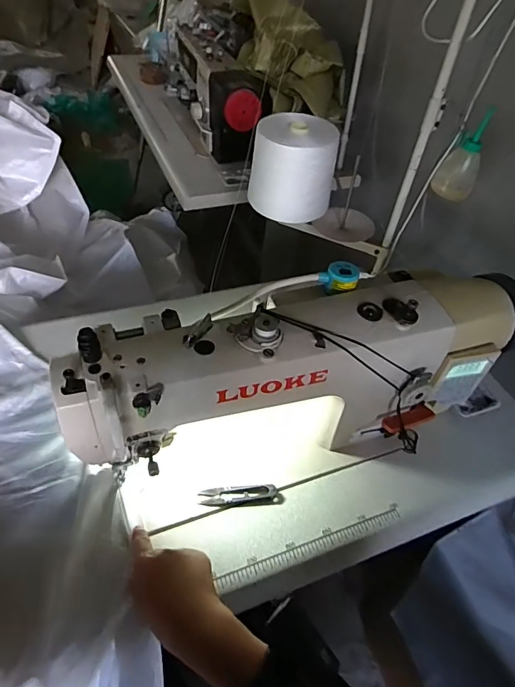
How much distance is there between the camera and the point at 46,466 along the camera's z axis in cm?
56.6

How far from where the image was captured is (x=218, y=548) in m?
0.53

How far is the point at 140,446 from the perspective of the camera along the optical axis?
1.514ft

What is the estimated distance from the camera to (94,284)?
1220 millimetres

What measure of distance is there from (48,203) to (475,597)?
1.53 meters

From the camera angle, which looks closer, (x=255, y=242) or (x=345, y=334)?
(x=345, y=334)

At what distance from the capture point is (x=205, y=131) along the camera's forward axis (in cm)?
126.7

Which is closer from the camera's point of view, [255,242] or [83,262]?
[83,262]

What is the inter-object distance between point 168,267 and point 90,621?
1.09m

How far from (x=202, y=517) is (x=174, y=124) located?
1.36 metres

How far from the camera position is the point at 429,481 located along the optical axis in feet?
2.17

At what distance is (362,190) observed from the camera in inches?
46.93

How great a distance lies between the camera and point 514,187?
0.93 metres

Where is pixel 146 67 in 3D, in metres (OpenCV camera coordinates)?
(-0.431, -1.074, 1.684)

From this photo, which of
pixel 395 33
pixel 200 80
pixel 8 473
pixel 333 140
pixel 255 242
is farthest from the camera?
pixel 255 242

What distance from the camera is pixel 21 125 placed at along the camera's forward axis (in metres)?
1.14

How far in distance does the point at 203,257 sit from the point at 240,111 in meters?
0.85

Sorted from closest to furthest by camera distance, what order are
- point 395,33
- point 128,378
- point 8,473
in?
point 128,378 → point 8,473 → point 395,33

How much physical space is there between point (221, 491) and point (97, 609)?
7.44 inches

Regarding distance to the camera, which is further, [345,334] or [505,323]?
[505,323]

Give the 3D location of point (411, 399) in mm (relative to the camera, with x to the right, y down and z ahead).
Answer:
(199, 72, 558)

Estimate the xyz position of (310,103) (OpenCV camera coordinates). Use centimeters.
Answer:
(14.1, -63.7, 114.7)

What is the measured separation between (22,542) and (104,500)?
96 mm
